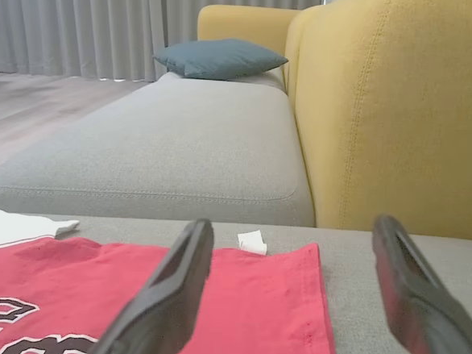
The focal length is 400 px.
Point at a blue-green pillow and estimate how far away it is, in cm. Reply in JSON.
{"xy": [224, 58], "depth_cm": 165.7}
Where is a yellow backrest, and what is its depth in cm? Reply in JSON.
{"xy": [428, 62], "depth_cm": 49.8}
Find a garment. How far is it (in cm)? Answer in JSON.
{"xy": [2, 310], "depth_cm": 28.2}
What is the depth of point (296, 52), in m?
1.644
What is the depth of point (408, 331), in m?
0.083
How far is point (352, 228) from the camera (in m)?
0.605
